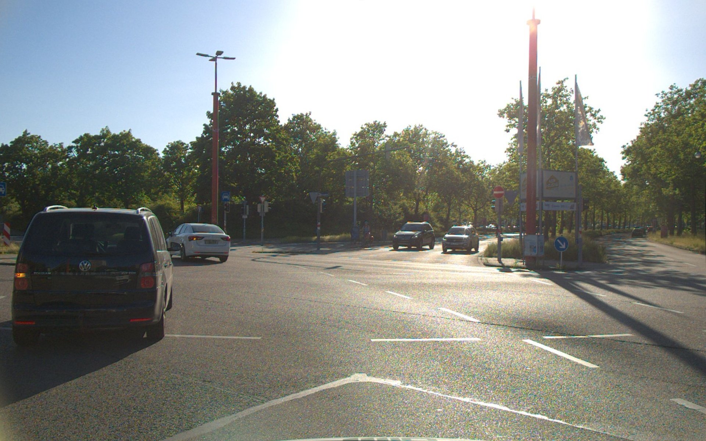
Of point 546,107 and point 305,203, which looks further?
point 305,203

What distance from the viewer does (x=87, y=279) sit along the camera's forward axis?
6356 mm

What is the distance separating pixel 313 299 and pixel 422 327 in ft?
10.9

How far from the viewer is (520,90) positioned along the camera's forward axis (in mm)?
36445

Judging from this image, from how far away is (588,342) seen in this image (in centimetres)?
720

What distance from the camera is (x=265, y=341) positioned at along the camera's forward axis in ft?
23.8

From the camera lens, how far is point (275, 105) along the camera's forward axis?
189ft

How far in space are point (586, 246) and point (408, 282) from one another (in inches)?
697

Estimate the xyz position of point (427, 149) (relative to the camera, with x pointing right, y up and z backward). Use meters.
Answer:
(8.49, 7.95, -73.07)

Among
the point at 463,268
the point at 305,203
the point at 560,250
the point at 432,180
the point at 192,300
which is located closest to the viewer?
the point at 192,300

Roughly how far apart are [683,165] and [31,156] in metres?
73.5

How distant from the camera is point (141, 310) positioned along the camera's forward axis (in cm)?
647

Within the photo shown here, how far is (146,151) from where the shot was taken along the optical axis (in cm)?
6768

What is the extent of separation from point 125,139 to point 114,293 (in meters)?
65.8

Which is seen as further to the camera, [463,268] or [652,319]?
[463,268]

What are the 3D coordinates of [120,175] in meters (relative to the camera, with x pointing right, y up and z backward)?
(-26.93, 4.51, -67.01)

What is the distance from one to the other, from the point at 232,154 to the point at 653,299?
46.1 meters

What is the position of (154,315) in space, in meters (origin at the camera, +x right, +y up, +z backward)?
(-2.28, -1.05, -6.62)

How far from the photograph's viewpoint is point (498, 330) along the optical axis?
8000 mm

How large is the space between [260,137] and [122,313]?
5049 centimetres

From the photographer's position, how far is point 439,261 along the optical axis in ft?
82.6

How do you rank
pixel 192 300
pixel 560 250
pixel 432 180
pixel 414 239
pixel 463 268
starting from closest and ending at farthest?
1. pixel 192 300
2. pixel 463 268
3. pixel 560 250
4. pixel 414 239
5. pixel 432 180

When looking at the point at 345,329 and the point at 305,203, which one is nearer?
the point at 345,329
